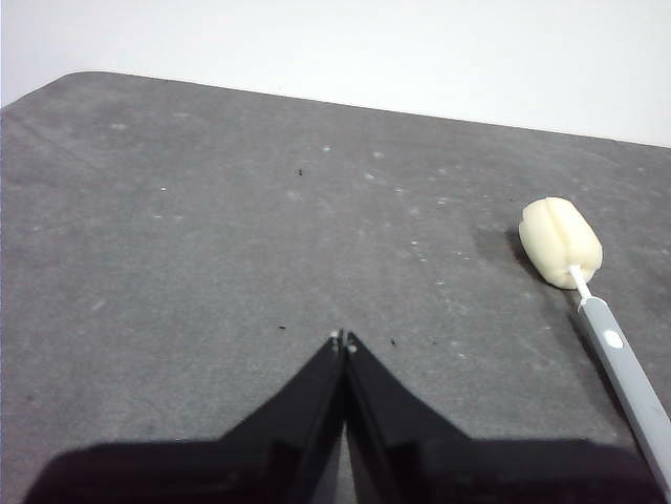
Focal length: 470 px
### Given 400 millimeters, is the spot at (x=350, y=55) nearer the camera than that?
No.

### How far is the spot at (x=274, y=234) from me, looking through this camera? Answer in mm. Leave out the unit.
397

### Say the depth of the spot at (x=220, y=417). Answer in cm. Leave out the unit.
24.4

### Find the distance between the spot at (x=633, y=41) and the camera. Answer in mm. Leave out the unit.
688

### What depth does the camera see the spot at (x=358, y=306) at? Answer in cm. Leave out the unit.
33.6

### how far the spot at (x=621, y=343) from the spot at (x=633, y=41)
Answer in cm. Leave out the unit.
57.7

